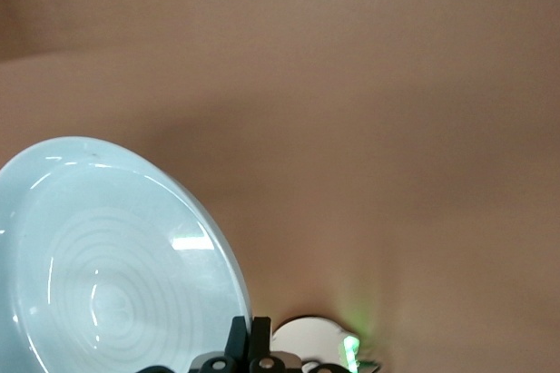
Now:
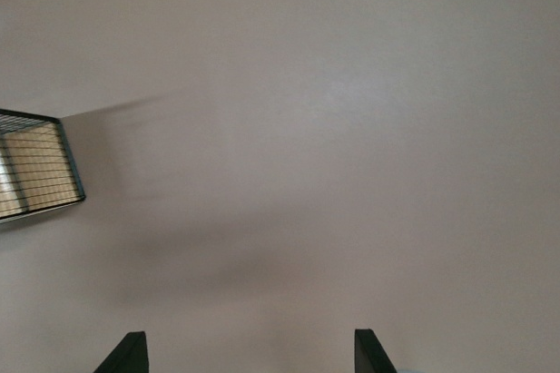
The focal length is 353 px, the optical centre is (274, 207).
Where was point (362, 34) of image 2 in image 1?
out of view
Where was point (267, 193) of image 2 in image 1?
[241, 60]
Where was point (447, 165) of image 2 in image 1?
[494, 39]
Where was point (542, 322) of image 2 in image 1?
[544, 244]
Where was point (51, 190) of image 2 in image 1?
out of view
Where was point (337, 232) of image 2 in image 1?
[331, 123]
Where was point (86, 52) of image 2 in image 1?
out of view
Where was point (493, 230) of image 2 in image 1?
[525, 135]
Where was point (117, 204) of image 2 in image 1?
[20, 59]
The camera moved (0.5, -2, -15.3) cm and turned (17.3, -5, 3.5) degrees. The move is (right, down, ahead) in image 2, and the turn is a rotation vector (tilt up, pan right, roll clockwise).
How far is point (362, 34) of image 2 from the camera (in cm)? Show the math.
Same point in image 1: out of view, so can't triangulate
Estimated depth ≈ 58.8 cm
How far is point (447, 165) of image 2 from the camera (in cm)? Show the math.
Same point in image 1: (494, 39)
Lens distortion: small
With the camera's turn undone = (494, 39) rotated by (-17.3, 5, -3.5) degrees = (508, 138)
Parallax in x = 508 - 447 = 61 px
Pixels from centre = 508 - 274 = 234 px
Depth = (focal length · move right - pixels from centre · move ahead) / parallax = (353 · 0.5 - 234 · (-15.3)) / 61 = (176.5 - (-3580.2)) / 61 = 3756.7 / 61 = 61.6 cm
